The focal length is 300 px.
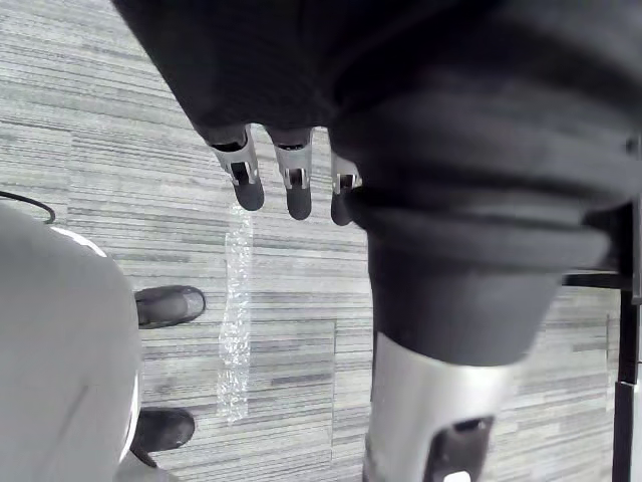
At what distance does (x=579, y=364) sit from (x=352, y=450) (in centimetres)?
81.4

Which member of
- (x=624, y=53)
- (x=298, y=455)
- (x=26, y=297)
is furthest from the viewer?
(x=298, y=455)

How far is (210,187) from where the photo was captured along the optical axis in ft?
1.842

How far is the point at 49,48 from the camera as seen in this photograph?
0.479 m

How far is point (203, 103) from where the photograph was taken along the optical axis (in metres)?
0.087

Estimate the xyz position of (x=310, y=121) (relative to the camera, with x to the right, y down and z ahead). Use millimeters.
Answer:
(-5, -36, 82)

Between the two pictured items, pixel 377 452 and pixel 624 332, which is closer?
pixel 377 452

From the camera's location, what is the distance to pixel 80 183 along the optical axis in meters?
0.490

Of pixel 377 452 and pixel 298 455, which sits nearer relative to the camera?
pixel 377 452

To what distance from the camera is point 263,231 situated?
596 mm

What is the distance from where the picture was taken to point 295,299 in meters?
0.616

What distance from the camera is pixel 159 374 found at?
522 mm

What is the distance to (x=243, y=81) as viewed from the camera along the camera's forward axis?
7.2 cm

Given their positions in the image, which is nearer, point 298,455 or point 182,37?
point 182,37

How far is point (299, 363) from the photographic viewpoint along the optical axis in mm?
615

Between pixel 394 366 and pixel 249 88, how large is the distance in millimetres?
74

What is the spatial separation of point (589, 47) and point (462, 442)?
0.223 feet

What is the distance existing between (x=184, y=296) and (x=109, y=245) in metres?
0.145

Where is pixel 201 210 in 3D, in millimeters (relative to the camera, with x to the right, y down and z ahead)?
(-235, -76, 554)

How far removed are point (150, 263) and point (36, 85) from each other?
0.328 metres

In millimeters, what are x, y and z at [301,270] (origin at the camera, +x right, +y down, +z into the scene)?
(-58, 39, 623)

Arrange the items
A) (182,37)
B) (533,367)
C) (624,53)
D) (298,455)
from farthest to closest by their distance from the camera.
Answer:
(533,367) → (298,455) → (182,37) → (624,53)

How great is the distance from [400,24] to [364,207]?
1.20 inches
